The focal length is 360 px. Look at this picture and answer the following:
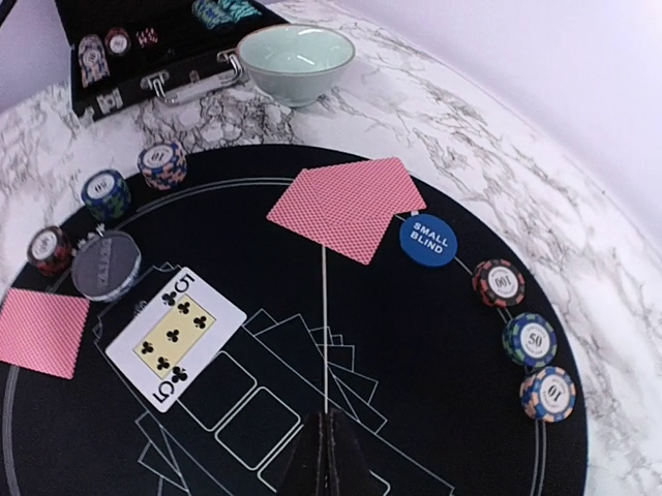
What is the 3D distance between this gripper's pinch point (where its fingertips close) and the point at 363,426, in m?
0.125

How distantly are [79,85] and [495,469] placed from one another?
567 millimetres

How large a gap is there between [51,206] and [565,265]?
491 millimetres

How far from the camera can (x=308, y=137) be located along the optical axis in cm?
33.6

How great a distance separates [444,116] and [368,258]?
0.720ft

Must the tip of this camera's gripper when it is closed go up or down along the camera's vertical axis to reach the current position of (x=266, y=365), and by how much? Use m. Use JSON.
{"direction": "down", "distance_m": 0.025}

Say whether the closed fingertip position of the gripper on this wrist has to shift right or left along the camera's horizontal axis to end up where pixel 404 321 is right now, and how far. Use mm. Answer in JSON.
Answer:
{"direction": "right", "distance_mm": 56}

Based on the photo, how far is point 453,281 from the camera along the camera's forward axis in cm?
25.9

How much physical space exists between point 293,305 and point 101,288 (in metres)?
0.144

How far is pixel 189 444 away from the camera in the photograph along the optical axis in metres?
0.186

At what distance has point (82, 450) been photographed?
0.564 feet

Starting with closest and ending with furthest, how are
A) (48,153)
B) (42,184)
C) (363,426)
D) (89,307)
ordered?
(363,426)
(89,307)
(42,184)
(48,153)

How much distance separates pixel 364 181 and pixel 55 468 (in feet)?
1.093

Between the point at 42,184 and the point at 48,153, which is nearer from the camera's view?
the point at 42,184

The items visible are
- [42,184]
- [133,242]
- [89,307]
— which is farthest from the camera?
[42,184]

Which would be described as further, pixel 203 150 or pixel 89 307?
pixel 203 150

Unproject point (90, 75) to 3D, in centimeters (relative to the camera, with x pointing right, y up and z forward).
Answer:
(-29.2, 21.3, 34.9)

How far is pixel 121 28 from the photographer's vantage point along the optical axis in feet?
1.380

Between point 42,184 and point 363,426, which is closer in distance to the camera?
point 363,426

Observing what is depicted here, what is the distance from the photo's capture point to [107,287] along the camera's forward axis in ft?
0.750

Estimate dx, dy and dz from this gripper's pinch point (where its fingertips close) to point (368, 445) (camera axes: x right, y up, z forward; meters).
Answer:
(0.027, -0.071, 0.101)

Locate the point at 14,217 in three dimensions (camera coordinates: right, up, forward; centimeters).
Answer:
(-30.9, 2.8, 26.6)

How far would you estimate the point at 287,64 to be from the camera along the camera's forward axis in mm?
359

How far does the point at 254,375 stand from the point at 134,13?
0.556m

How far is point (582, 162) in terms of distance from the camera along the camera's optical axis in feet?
1.195

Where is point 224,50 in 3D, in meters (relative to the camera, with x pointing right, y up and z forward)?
(-0.116, 0.233, 0.372)

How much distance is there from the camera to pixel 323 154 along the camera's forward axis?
1.057ft
